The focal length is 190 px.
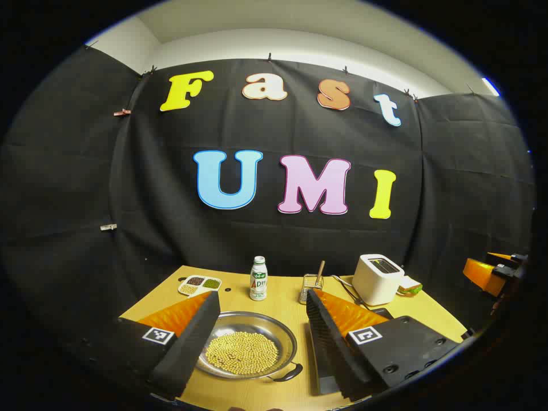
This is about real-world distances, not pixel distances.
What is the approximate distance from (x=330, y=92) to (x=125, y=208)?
4.382 feet

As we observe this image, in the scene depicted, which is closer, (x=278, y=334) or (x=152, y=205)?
(x=278, y=334)

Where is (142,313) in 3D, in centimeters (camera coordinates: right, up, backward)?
(-44.4, -42.0, -39.6)

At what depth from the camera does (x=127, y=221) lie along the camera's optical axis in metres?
0.722

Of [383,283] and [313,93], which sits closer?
[383,283]

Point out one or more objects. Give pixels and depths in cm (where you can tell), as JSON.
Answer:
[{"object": "toaster", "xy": [377, 278], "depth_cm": 52.4}, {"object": "bottle", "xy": [258, 278], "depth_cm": 59.9}, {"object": "pot", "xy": [248, 344], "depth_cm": 36.8}, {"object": "divided dish", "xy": [199, 284], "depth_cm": 65.0}, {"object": "wire holder", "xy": [310, 288]}]

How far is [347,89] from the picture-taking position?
0.817m

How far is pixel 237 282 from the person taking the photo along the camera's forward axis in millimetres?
739

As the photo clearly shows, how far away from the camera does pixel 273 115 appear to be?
0.830m

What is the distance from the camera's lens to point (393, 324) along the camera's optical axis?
0.064 meters

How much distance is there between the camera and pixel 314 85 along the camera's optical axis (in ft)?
2.700

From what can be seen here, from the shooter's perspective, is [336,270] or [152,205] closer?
[152,205]

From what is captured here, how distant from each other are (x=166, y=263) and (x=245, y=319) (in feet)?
1.995

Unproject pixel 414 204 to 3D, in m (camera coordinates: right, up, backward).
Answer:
(0.890, 0.016, -0.903)

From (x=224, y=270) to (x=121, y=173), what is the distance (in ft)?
2.721

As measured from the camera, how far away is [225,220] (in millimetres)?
864

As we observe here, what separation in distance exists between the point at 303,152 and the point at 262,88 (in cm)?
48.0

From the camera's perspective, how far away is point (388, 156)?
865 mm
